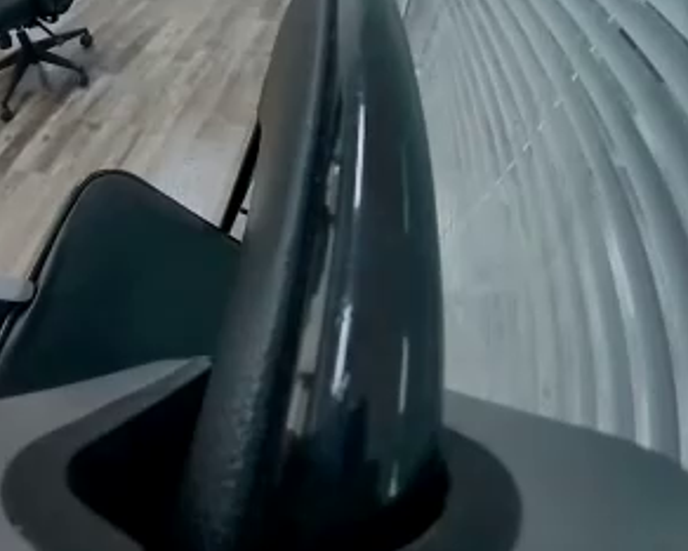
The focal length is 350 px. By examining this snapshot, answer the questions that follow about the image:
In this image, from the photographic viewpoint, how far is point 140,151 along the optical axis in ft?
3.778

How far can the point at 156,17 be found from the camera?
1571 millimetres

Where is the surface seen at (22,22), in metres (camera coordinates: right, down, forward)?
(-1.376, -1.053, 0.899)

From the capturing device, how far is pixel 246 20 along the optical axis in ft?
5.389

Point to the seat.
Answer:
[126,264]

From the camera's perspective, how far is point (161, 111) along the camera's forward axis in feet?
4.113

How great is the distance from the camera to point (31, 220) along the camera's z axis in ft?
3.158

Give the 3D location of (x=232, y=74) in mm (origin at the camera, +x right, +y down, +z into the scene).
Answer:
(-498, -921, 1408)

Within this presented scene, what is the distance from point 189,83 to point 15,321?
146.3cm

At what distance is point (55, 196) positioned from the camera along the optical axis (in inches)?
39.90

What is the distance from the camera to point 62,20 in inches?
58.35

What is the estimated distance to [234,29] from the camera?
1579 mm
